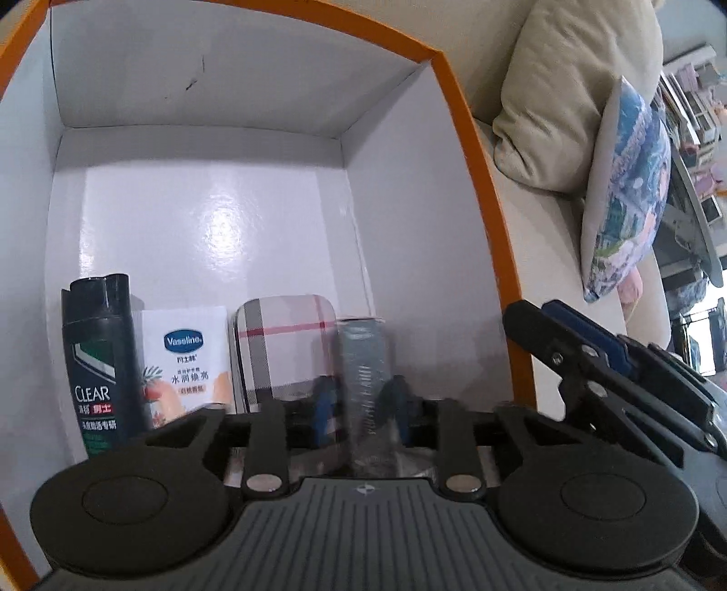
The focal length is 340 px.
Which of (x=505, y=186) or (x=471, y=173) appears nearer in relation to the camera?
(x=471, y=173)

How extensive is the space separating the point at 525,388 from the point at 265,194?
186 millimetres

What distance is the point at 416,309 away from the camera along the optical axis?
0.208m

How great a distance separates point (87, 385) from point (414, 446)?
14.2cm

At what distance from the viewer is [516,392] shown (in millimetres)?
158

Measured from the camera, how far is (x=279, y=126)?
21.4 cm

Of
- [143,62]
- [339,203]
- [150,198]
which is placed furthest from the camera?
[339,203]

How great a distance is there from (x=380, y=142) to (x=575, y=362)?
0.598 ft

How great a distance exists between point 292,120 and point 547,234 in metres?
0.357

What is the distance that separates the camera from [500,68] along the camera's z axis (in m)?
0.360

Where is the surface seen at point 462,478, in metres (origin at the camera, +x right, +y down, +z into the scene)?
(0.018, 0.036, 0.061)

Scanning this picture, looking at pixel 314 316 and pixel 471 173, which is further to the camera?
pixel 314 316

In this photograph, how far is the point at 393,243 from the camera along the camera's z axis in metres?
0.216

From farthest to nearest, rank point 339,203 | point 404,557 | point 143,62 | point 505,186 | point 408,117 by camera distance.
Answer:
point 505,186
point 339,203
point 408,117
point 143,62
point 404,557

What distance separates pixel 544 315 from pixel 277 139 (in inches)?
7.95

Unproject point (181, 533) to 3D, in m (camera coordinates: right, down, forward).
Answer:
(-0.033, 0.040, 0.042)

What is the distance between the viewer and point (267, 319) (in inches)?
7.04

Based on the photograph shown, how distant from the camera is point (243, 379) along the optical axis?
0.541 ft

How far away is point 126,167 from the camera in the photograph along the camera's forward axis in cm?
14.9

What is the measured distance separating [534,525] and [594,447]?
0.093 ft

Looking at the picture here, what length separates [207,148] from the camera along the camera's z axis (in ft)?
0.601

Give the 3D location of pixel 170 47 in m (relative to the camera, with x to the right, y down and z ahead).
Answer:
(-0.100, -0.126, 0.112)

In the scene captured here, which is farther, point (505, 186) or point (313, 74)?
point (505, 186)
